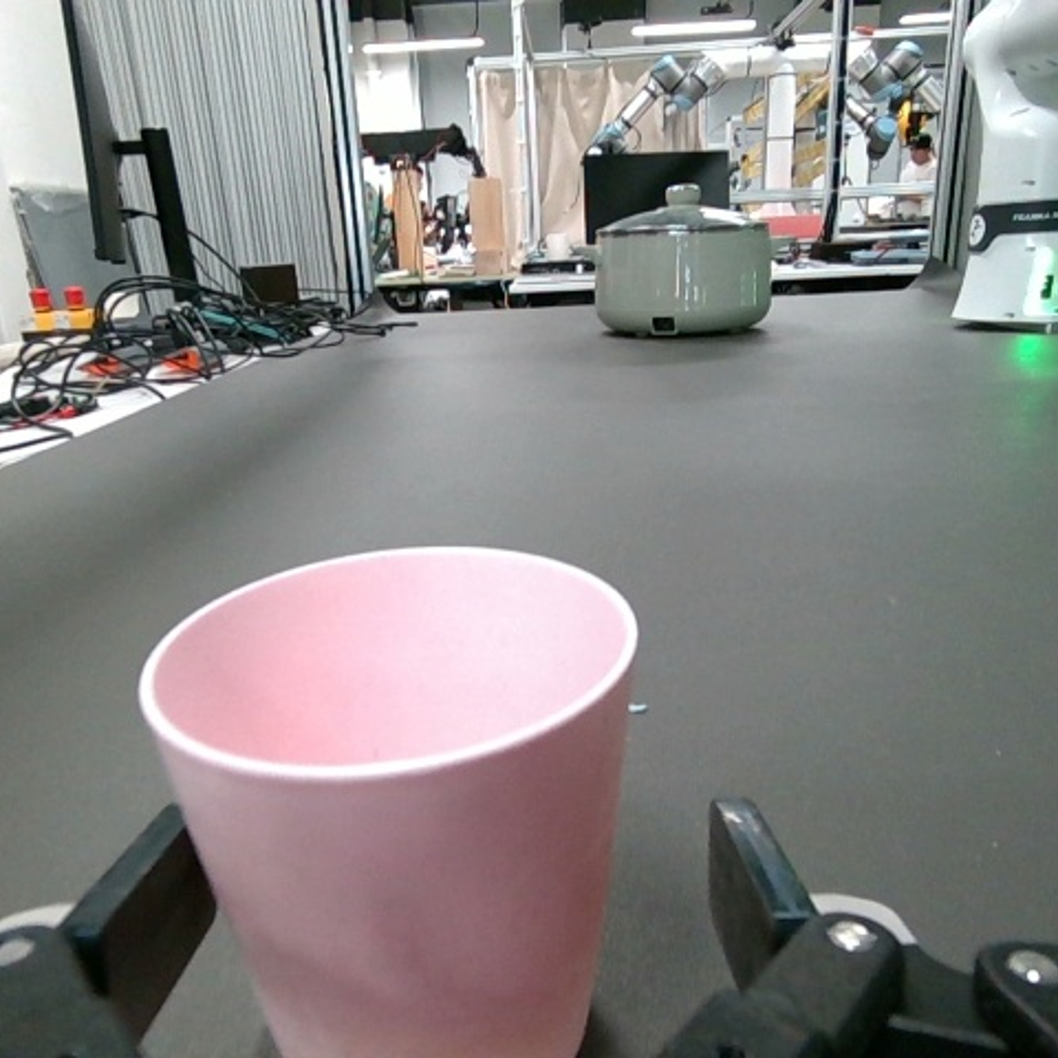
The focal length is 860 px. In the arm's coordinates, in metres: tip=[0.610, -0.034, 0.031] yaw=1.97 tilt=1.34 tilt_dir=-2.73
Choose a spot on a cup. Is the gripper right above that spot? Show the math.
Cup: at (393, 794)
Spot straight below the gripper: (479, 970)
Gap right in the image: about -0.001 m
Gap up in the image: about -0.053 m, after correcting for the viewing angle (in raw pixels, the point is above the landing spot)
Image right, in the arm's axes = (cos(yaw), sin(yaw)) = (cos(1.97), sin(1.97)) = (-0.389, 0.921)
Image up, in the arm's axes = (-sin(yaw), cos(yaw)) = (-0.921, -0.389)
Move = gap right * image right + gap up * image up = -0.001 * (-0.389, 0.921) + (-0.053) * (-0.921, -0.389) = (0.049, 0.020) m
Goal = tip + move = (0.610, -0.034) + (0.049, 0.020) = (0.659, -0.014) m
Length of the move = sqrt(0.049^2 + 0.020^2) = 0.053 m
Lined up (within 0.02 m)? 0.053 >= 0.02, so no
